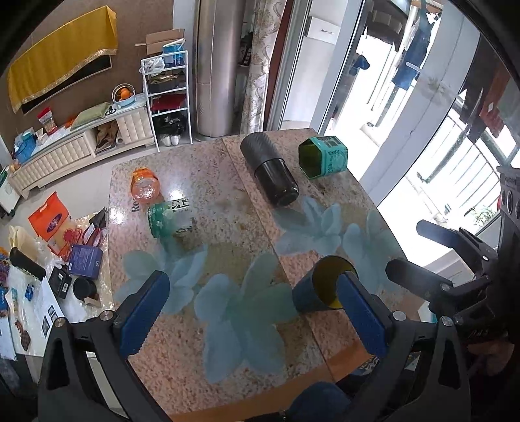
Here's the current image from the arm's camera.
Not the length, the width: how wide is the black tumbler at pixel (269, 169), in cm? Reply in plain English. The width of the black tumbler at pixel (269, 169) is 7.2 cm.
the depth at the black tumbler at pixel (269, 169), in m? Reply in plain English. The black tumbler at pixel (269, 169) has a depth from the camera of 0.415 m.
